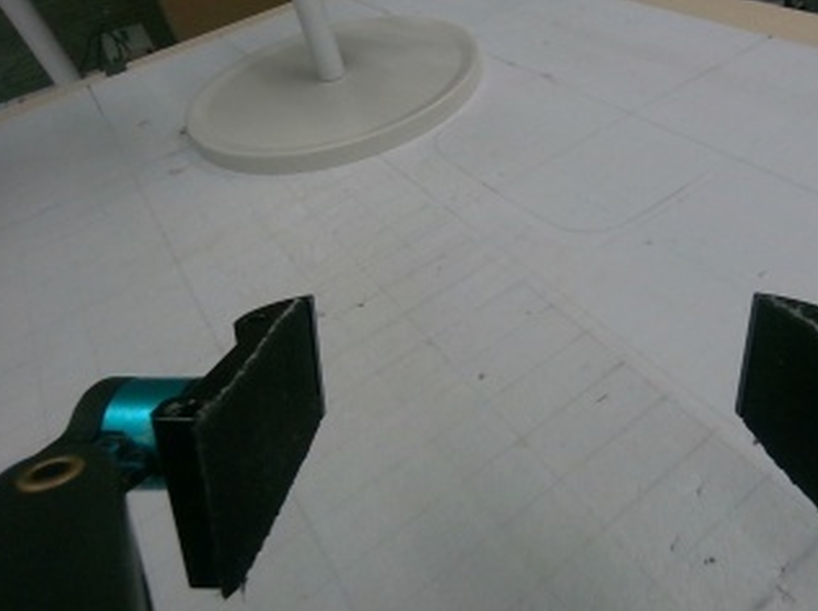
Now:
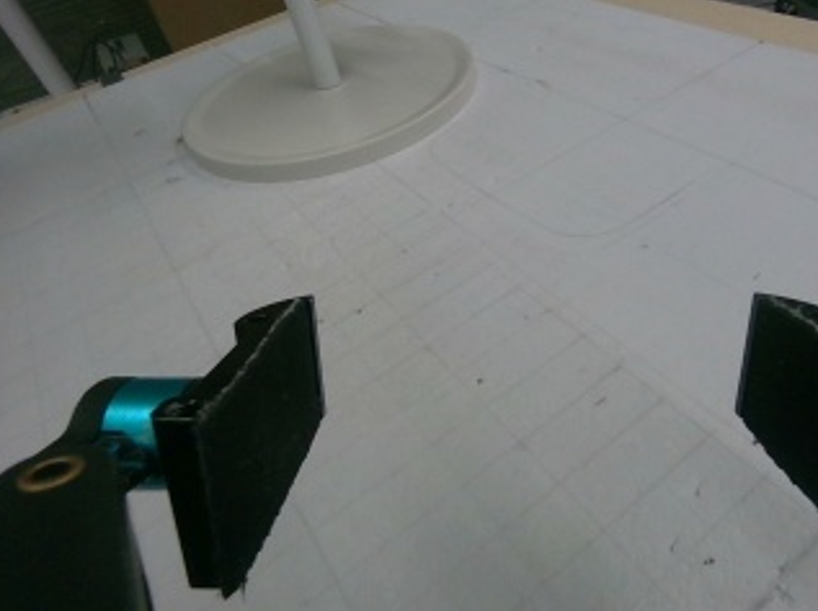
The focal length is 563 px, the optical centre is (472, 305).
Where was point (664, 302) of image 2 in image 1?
[668, 299]
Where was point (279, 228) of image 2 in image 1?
[282, 220]
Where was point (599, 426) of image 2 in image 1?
[601, 423]
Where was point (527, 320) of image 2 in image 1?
[530, 316]
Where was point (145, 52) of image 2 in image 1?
[150, 43]
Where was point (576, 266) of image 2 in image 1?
[580, 262]
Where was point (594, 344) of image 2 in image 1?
[597, 340]
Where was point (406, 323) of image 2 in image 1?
[408, 317]
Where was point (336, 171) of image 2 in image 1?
[340, 164]
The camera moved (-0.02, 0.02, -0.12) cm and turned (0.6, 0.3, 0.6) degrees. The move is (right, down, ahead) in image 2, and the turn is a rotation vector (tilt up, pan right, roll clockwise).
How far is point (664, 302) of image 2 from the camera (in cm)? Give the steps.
Same point in image 1: (668, 299)
Lens distortion: small
Corrected for the turn = (668, 299) rotated by (-0.6, -0.3, -0.6) degrees = (665, 303)
Shift in x = 665 - 664 = 1 px, too small to triangulate
Depth ≈ 22.3 cm
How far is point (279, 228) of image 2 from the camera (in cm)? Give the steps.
Same point in image 1: (282, 220)
Lens distortion: small
Corrected for the turn = (282, 220) rotated by (-0.6, -0.3, -0.6) degrees = (278, 228)
Shift in x = 278 - 279 = -1 px, too small to triangulate
Depth ≈ 30.1 cm
